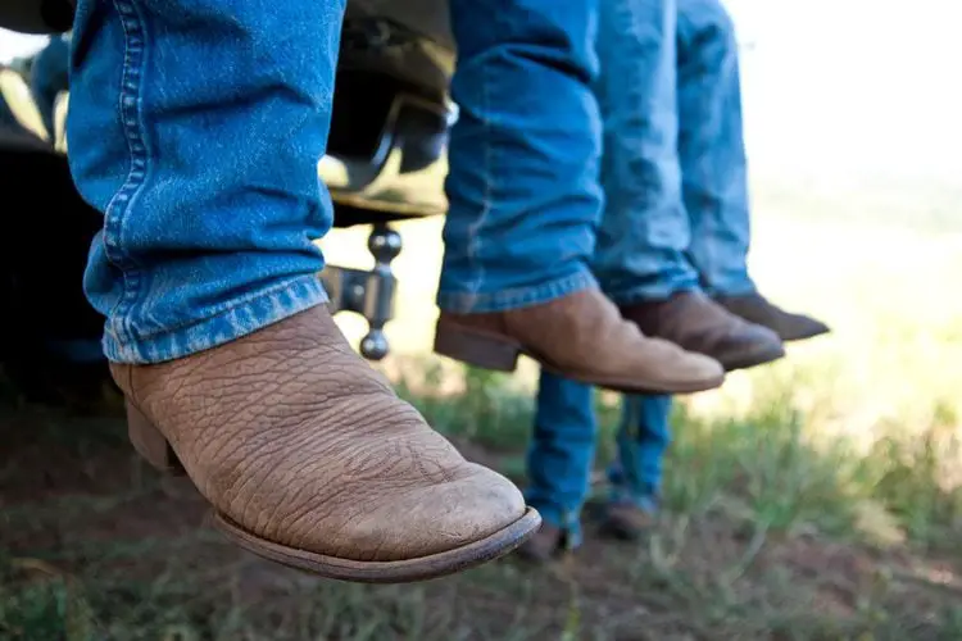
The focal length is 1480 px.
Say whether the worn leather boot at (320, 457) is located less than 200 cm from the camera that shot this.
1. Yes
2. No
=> 1.
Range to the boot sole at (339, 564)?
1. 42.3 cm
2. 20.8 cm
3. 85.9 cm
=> 3.
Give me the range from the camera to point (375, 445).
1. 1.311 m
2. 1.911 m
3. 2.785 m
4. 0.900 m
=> 4.
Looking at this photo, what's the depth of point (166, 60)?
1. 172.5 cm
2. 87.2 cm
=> 2.
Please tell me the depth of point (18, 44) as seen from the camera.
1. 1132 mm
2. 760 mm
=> 1.
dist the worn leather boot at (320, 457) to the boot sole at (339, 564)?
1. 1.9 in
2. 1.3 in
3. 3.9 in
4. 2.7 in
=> 4.
